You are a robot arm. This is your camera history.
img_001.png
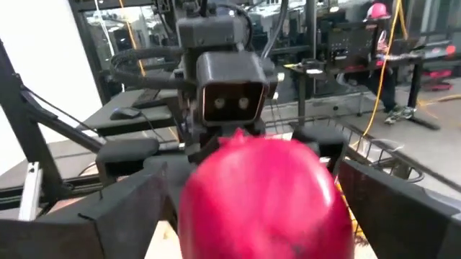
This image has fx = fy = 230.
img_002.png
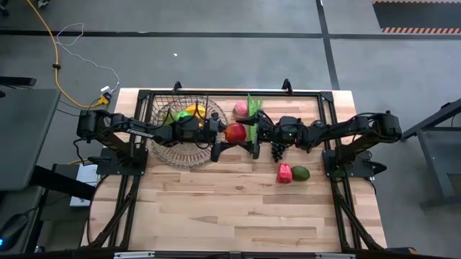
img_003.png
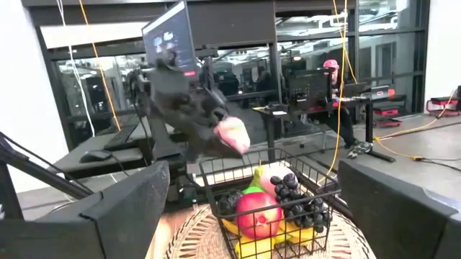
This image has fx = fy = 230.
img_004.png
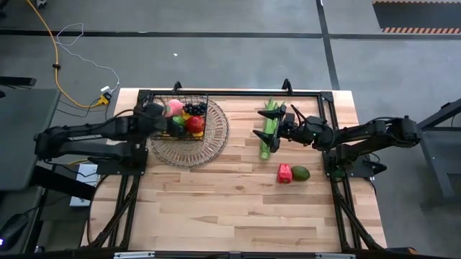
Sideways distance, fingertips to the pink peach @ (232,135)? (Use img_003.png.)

Left 17 millimetres.

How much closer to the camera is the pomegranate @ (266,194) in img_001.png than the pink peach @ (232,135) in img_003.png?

374 millimetres.

